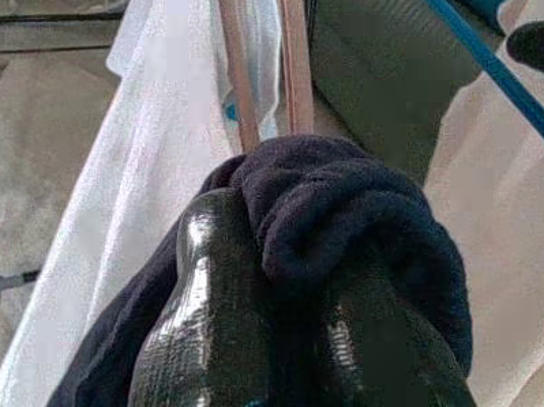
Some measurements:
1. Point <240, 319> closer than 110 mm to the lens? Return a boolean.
true
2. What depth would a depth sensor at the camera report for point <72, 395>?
108 mm
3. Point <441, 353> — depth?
65 mm
